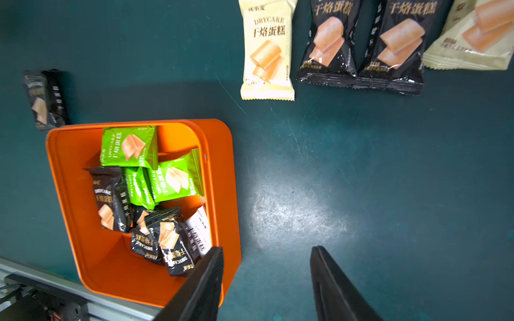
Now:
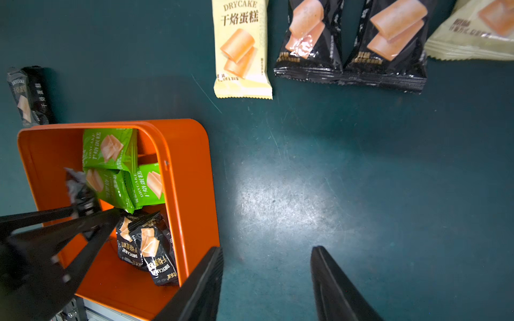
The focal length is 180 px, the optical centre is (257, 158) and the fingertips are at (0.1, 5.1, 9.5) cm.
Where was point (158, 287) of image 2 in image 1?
[173, 278]
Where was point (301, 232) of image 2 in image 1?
[317, 218]
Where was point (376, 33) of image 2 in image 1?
[385, 47]
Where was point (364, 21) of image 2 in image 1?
[374, 37]
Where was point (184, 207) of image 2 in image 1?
[216, 198]
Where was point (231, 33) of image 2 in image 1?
[260, 43]
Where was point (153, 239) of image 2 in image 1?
[172, 232]
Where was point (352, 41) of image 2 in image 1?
[363, 53]
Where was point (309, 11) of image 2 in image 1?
[331, 28]
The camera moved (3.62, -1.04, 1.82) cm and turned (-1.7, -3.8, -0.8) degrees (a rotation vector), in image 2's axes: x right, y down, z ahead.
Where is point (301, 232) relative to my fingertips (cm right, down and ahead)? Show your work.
Same point in image 1: (317, 218)
Lens distortion: small
Corrected for the turn = (317, 218) rotated by (1.7, 3.8, 0.8) degrees = (329, 214)
Disparity in x = 329 - 301 = 28 px
Pixels from centre = 329 - 257 = 72 px
Depth = (focal length × move right - pixels from centre × move ahead) / disparity = (180 × 3.62 - 72 × 1.82) / 28 = (651.6 - 131.04) / 28 = 520.56 / 28 = 18.6 cm
Right of the camera ≈ 4.5 cm
Down from the camera ≈ 7.0 cm
Offset = (right, down, depth) - fingertips = (4.5, 7.0, 18.6) - (0.1, 5.1, 9.5) = (4.4, 1.9, 9.1) cm
Between the fingers? no
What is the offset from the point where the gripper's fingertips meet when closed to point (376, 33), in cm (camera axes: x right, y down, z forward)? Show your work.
Same point in image 1: (385, 47)
Lens distortion: small
Corrected for the turn = (385, 47) rotated by (1.7, 3.8, 0.8) degrees = (408, 35)
Disparity in x = 408 - 376 = 32 px
Pixels from centre = 408 - 257 = 151 px
Depth = (focal length × move right - pixels from centre × move ahead) / disparity = (180 × 3.62 - 151 × 1.82) / 32 = (651.6 - 274.82) / 32 = 376.78 / 32 = 11.8 cm
Right of the camera ≈ 7.8 cm
Down from the camera ≈ -7.7 cm
Offset = (right, down, depth) - fingertips = (7.8, -7.7, 11.8) - (0.1, 5.1, 9.5) = (7.7, -12.8, 2.3) cm
Between the fingers? no
